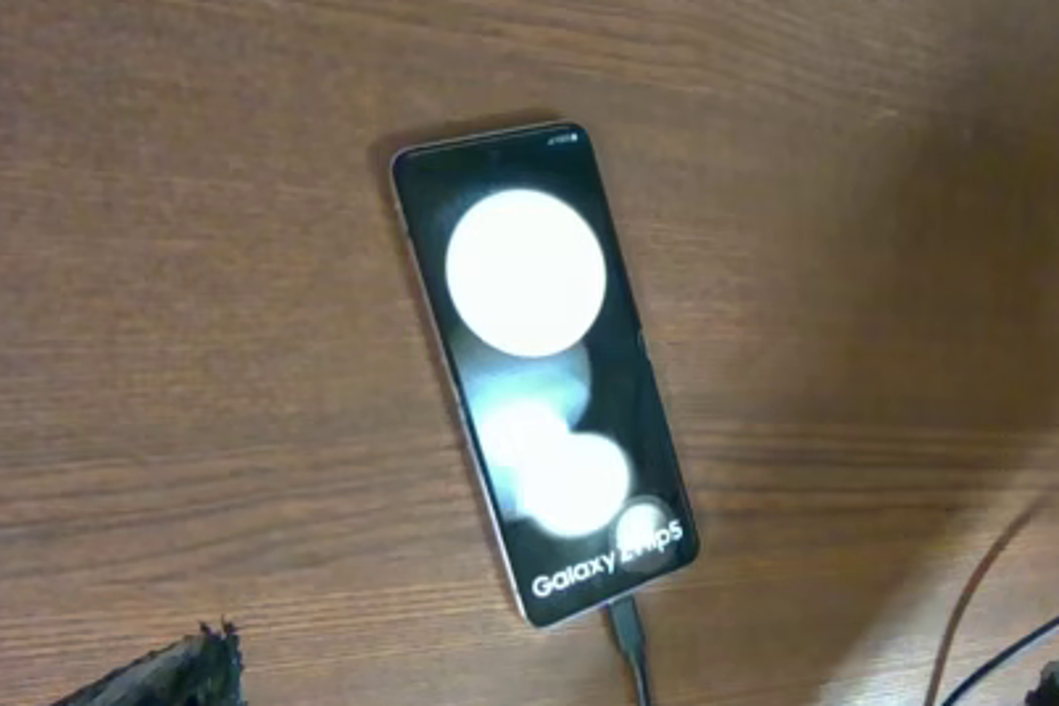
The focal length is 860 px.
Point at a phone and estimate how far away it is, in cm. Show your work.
Position in the image: (501, 190)
Endpoints: (484, 135), (611, 598)
Size in the image = sqrt((611 - 484)**2 + (598 - 135)**2) = 480 px
Actual size ~ 16.4 cm
Distance = focal length * actual size / size in the image = 860 * 16.4 / 480 = 29.4 cm
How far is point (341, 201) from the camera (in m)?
0.271
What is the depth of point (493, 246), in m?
0.285
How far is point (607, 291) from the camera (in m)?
0.304
